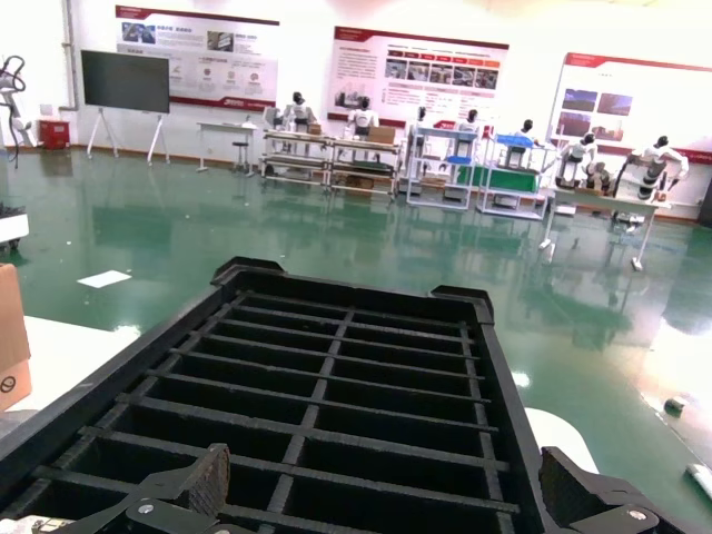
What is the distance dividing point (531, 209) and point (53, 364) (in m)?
6.011

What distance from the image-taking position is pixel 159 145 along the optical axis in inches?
253.76

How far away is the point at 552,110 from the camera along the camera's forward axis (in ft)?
18.789

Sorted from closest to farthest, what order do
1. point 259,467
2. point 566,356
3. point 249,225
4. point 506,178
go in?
point 259,467
point 566,356
point 249,225
point 506,178

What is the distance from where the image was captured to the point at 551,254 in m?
4.409

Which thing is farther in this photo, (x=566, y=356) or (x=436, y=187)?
(x=436, y=187)

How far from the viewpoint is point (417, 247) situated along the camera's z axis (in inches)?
159.78

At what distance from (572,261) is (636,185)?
98.0 cm

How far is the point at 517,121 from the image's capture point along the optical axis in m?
5.803

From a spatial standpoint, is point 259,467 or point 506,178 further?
point 506,178

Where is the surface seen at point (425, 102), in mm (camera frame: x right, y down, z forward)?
(918, -2282, 5942)

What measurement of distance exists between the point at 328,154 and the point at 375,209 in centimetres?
117.3

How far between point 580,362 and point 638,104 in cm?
470.2

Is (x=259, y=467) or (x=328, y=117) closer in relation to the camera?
(x=259, y=467)

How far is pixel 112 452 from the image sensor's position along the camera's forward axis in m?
0.305

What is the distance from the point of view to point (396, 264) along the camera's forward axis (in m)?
3.539

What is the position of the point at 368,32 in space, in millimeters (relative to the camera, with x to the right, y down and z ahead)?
(139, -3166, 5784)

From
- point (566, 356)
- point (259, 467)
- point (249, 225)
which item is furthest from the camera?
point (249, 225)

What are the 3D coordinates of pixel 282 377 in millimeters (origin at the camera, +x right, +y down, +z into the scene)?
(-71, 101, 407)

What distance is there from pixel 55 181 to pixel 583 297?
5466mm

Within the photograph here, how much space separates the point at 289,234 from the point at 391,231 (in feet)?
3.513

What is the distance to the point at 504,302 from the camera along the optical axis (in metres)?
3.128

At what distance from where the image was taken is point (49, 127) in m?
5.945
